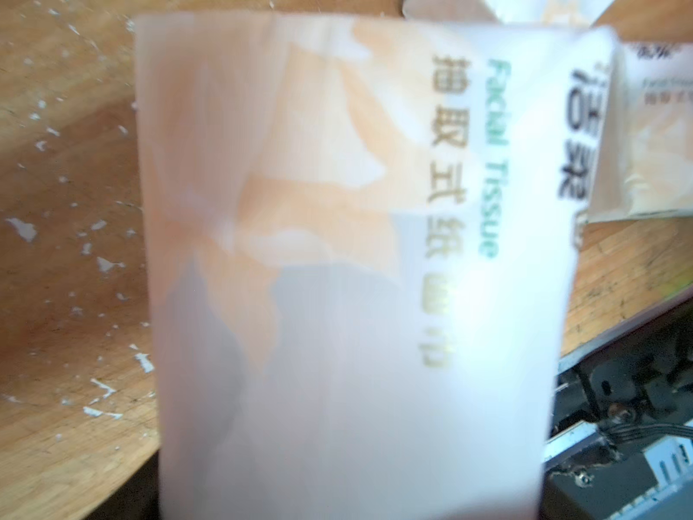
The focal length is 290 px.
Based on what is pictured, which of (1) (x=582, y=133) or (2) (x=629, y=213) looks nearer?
(1) (x=582, y=133)

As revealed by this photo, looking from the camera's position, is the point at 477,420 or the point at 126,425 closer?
the point at 477,420

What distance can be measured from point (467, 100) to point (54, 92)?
9.72 inches

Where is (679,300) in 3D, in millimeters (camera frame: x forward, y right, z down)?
(233, 254, 29)

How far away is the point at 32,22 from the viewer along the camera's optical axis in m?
0.168

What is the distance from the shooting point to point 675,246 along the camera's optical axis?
23.1 cm

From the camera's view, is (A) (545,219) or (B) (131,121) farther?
(B) (131,121)

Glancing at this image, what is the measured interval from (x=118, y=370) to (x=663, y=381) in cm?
37.8

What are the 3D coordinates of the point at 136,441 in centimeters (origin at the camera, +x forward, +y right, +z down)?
(18.4, -13.5, 10.9)

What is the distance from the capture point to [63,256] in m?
0.175

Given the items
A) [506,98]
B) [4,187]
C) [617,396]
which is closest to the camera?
[506,98]

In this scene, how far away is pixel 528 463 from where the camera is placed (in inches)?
2.30

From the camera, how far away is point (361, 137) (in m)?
0.049

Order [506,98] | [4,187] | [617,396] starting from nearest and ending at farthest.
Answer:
[506,98], [4,187], [617,396]

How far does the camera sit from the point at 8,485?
175mm

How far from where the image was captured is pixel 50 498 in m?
0.179

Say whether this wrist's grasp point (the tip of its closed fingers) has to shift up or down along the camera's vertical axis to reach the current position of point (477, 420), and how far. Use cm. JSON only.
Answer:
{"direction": "up", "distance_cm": 2.0}

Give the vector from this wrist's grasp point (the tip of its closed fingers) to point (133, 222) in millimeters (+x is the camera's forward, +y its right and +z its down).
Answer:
(83, -132, -70)

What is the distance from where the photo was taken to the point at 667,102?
0.543 feet

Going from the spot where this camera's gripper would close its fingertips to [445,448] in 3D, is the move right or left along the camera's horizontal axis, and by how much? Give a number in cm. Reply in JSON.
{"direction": "right", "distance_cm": 2.1}

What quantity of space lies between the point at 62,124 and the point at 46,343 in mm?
128

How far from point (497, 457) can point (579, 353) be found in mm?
224

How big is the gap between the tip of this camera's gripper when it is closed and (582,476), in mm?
238

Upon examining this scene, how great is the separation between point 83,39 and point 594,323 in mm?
392

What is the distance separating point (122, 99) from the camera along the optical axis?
0.176 m

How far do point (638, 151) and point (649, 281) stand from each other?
11.5cm

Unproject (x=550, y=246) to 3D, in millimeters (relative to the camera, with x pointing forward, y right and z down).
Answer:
(54, 36, -2)
